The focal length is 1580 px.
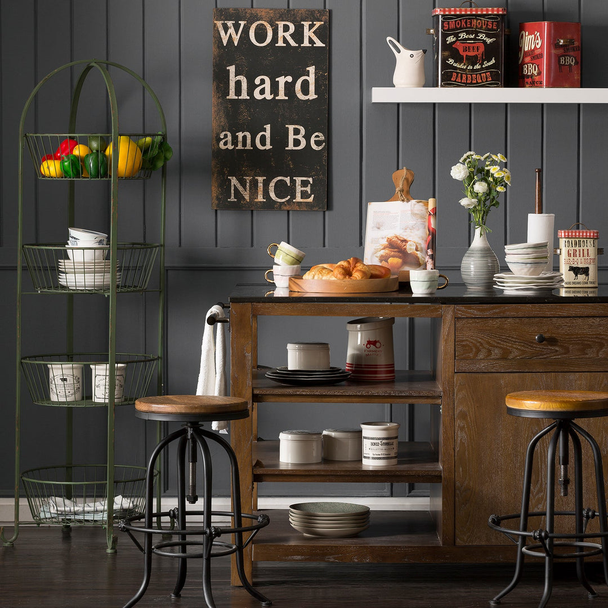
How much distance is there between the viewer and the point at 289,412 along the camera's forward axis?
256 inches

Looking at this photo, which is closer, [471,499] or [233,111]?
[471,499]

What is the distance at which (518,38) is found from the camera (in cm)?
629

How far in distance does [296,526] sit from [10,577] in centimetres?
97

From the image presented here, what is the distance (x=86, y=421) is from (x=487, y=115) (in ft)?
6.76

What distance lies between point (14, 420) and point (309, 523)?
1.88 meters

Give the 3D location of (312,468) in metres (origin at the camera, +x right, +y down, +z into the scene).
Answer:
(0.03, 0.52, 4.96)

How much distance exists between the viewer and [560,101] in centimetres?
604

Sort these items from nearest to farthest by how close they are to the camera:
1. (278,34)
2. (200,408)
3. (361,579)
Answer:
1. (200,408)
2. (361,579)
3. (278,34)

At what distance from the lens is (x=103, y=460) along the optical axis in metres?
6.50

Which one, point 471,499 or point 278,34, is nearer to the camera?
point 471,499

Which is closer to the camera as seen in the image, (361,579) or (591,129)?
(361,579)

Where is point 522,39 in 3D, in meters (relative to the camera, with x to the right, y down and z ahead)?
(0.86, -1.04, 6.20)

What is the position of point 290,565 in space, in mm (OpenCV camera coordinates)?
(-48, 907, 5471)

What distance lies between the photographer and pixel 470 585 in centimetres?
511

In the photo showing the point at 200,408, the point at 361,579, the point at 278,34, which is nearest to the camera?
the point at 200,408

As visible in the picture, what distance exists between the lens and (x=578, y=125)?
6348 millimetres

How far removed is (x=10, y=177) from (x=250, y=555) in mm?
2194

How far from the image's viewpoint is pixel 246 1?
6.32m

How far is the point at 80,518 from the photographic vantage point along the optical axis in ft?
19.7

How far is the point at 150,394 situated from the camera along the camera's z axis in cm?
644

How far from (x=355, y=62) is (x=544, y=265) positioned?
1.56 m

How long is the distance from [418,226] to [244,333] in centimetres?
108
